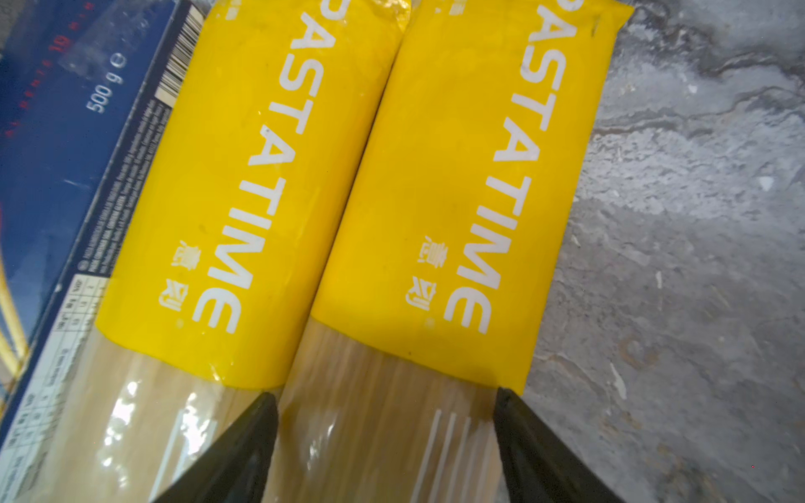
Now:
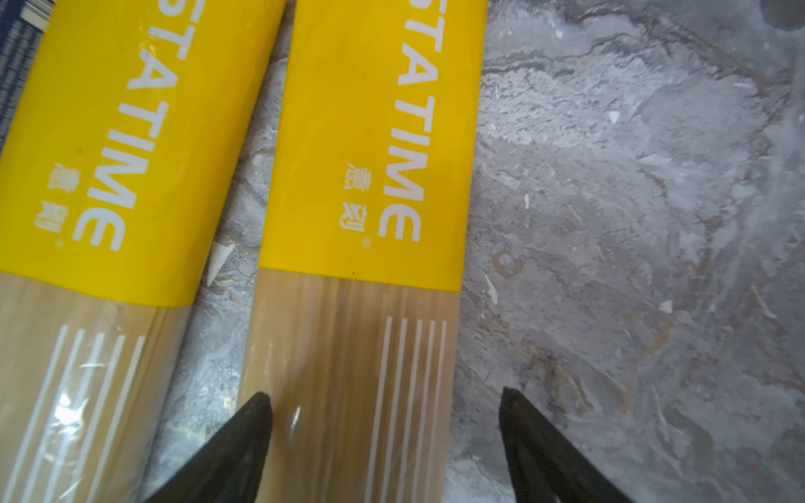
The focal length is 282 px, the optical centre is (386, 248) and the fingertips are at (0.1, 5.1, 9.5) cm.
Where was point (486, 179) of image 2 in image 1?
[610, 253]
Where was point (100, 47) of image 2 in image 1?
[223, 123]
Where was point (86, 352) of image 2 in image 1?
[197, 439]
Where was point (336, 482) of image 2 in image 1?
out of view
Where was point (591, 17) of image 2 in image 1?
[732, 70]
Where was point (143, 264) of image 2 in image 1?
[253, 346]
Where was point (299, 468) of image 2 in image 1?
out of view
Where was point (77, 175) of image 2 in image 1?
[198, 252]
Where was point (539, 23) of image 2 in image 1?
[668, 78]
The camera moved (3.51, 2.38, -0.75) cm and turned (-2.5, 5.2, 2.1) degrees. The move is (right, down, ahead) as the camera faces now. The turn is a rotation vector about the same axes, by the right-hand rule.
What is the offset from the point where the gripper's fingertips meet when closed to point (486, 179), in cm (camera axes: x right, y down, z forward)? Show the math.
Same point in image 1: (610, 253)
Lens distortion: small
With the camera's turn undone = (610, 253) rotated by (2.5, -5.2, -2.1) degrees = (571, 234)
Shift in x = 571 − 486 = 85 px
Pixels from centre = 571 − 386 = 185 px
Depth = (focal length × move right − pixels from centre × move ahead) ÷ shift = (282 × 3.51 − 185 × (-0.75)) ÷ 85 = (989.82 − (-138.75)) ÷ 85 = 1128.57 ÷ 85 = 13.3 cm
Right of the camera ≈ 4.8 cm
Down from the camera ≈ -3.0 cm
Offset = (right, down, depth) − fingertips = (4.8, -3.0, 13.3) − (0.1, 5.1, 9.5) = (4.7, -8.1, 3.8) cm
Between the fingers? no
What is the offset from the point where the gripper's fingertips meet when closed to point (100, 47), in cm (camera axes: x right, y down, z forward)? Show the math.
Same point in image 1: (223, 123)
Lens distortion: small
With the camera's turn undone = (223, 123) rotated by (2.5, -5.2, -2.1) degrees = (178, 107)
Shift in x = 178 − 100 = 78 px
Pixels from centre = 178 − 386 = -208 px
Depth = (focal length × move right − pixels from centre × move ahead) ÷ shift = (282 × 3.51 − (-208) × (-0.75)) ÷ 78 = (989.82 − 156) ÷ 78 = 833.82 ÷ 78 = 10.7 cm
Right of the camera ≈ -10.9 cm
Down from the camera ≈ -7.2 cm
Offset = (right, down, depth) − fingertips = (-10.9, -7.2, 10.7) − (0.1, 5.1, 9.5) = (-11.0, -12.3, 1.2) cm
Between the fingers? no
